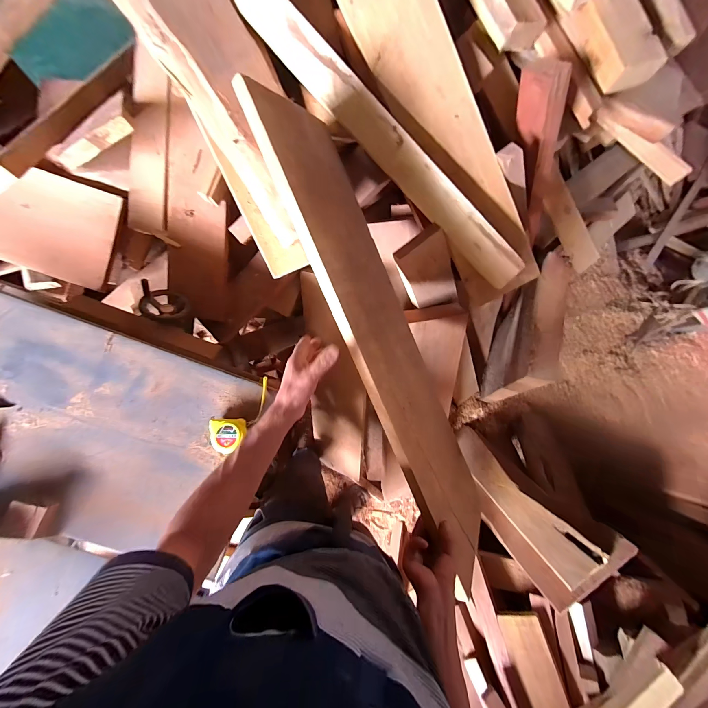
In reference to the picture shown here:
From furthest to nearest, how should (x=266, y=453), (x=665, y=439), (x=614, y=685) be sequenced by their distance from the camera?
(x=665, y=439)
(x=614, y=685)
(x=266, y=453)

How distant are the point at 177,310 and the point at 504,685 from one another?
1.439 meters

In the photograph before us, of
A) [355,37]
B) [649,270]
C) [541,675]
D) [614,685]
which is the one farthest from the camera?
[649,270]

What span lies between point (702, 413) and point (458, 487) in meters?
1.146

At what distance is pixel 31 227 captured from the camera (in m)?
0.922

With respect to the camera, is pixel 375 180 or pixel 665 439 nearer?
pixel 375 180

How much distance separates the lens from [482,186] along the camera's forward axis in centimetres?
71.8

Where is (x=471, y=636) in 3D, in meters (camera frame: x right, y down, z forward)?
(0.380, 0.915, 0.965)

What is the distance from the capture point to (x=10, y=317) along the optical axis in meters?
0.600

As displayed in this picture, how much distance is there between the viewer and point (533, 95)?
661 millimetres

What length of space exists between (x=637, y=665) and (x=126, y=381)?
1401 millimetres

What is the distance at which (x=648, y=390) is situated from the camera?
1.204 m

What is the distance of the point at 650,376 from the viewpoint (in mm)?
1206

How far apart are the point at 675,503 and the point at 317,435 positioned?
4.488 feet

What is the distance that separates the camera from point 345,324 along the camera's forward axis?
52.3 cm

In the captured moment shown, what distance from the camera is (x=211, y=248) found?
81.1 cm

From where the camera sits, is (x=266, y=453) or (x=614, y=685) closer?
(x=266, y=453)

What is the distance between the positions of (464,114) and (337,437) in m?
1.045

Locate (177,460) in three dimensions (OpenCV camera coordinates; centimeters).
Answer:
(-36.6, 22.0, 61.6)

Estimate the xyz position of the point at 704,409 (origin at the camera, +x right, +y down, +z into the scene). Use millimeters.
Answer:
(1303, 208, 1108)

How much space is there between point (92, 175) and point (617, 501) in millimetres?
2286

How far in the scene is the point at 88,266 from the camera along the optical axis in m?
0.954

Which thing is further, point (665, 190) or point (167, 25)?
point (665, 190)
